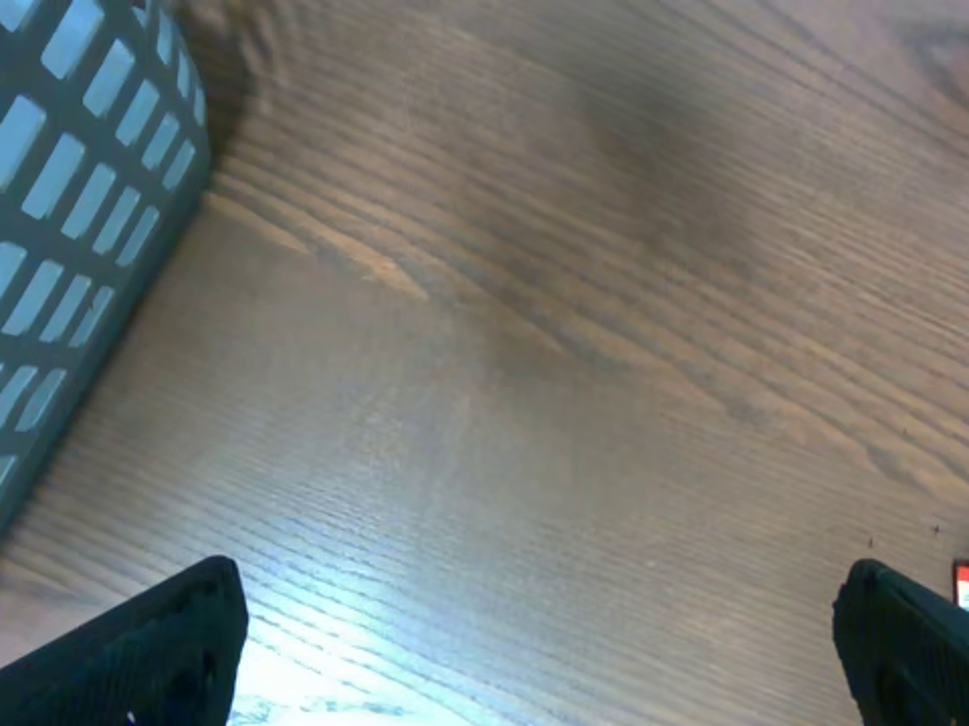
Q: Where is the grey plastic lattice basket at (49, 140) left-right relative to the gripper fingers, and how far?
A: Left: 14.5cm.
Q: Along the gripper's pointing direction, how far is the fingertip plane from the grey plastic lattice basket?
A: 13.3cm.
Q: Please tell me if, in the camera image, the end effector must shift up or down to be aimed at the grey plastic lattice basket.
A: Up.
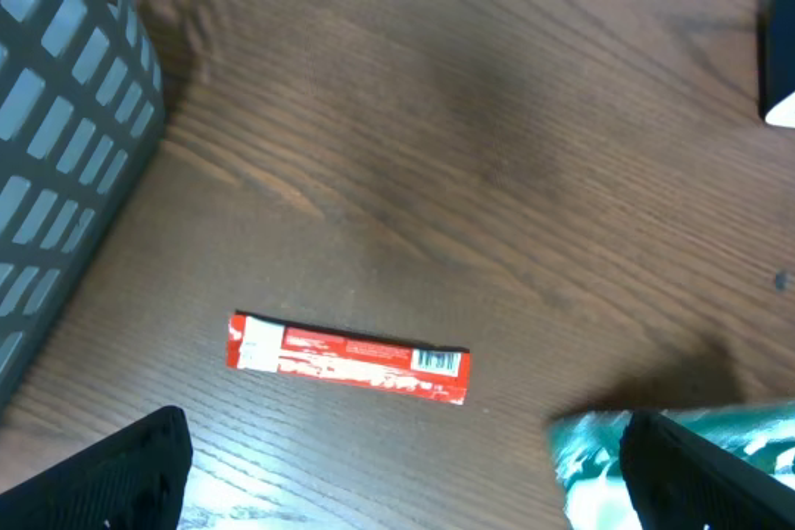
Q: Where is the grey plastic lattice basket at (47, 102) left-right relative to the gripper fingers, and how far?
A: Left: 14.5cm.
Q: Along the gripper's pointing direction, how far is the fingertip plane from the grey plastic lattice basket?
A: 13.3cm.
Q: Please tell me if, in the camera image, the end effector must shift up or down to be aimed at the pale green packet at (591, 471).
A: Down.
